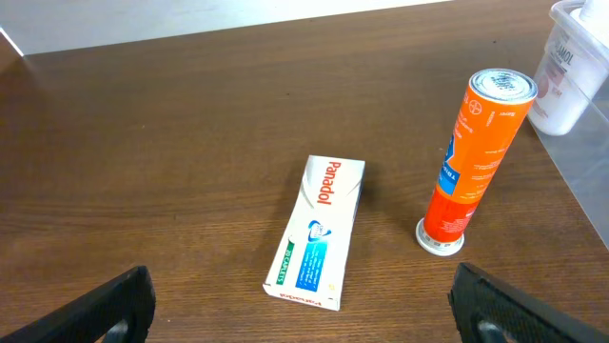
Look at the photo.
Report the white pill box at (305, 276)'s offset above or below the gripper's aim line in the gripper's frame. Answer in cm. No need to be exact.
It's 8 centimeters down in the gripper's frame.
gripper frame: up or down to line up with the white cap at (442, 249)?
It's down in the gripper's frame.
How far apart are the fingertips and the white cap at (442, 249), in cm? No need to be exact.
Around 17 centimeters, I'd say.
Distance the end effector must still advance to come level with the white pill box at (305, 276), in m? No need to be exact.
It's 0.08 meters.
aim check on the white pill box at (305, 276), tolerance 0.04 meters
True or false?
False
